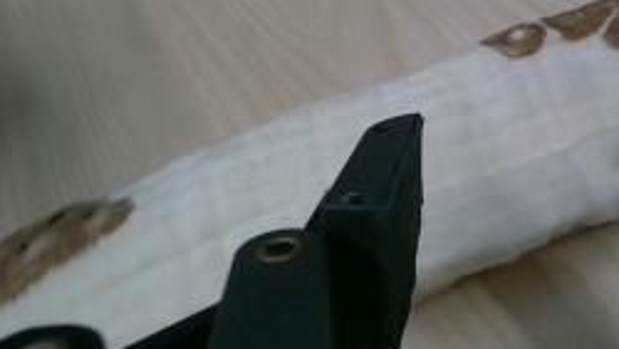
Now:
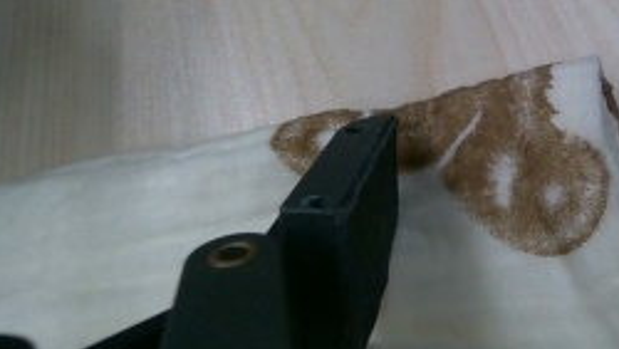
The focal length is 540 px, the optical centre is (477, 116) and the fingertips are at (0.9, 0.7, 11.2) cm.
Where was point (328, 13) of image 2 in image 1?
[312, 43]
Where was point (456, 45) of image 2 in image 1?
[410, 38]
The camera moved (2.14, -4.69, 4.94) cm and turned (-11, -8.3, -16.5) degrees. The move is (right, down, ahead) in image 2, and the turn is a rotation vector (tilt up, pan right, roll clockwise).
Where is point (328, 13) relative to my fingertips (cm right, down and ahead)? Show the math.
Same point in image 1: (312, 43)
Lens distortion: small
With the camera's turn undone = (312, 43) rotated by (11, 8.3, 16.5) degrees = (430, -96)
Parallax in y = -96 - 13 = -109 px
Pixels from centre = -96 - 116 = -212 px
Depth = (focal length · move down - pixels from centre · move ahead) / parallax = (540 · (-4.69) - (-212) · 4.94) / (-109) = (-2532.6 - (-1047.28)) / (-109) = -1485.32 / (-109) = 13.6 cm
Right of the camera = (x - centre x) · depth / focal length = (328 - 477) · 13.6 / 540 = -3.8 cm
Down from the camera = (y - centre y) · depth / focal length = (13 - 116) · 13.6 / 540 = -2.6 cm
Offset = (right, down, depth) - fingertips = (-3.8, -2.6, 13.6) - (0.9, 0.7, 11.2) = (-4.7, -3.3, 2.4) cm
Between the fingers? no
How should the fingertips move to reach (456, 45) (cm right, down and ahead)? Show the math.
Same point in image 1: (410, 38)
Lens distortion: small
With the camera's turn undone = (410, 38) rotated by (11, 8.3, 16.5) degrees = (528, -76)
Parallax in y = -76 - 45 = -121 px
Pixels from centre = -76 - 116 = -192 px
Depth = (focal length · move down - pixels from centre · move ahead) / parallax = (540 · (-4.69) - (-192) · 4.94) / (-121) = (-2532.6 - (-948.48)) / (-121) = -1584.12 / (-121) = 13.1 cm
Right of the camera = (x - centre x) · depth / focal length = (456 - 477) · 13.1 / 540 = -0.5 cm
Down from the camera = (y - centre y) · depth / focal length = (45 - 116) · 13.1 / 540 = -1.7 cm
Offset = (right, down, depth) - fingertips = (-0.5, -1.7, 13.1) - (0.9, 0.7, 11.2) = (-1.4, -2.4, 1.9) cm
Between the fingers? no
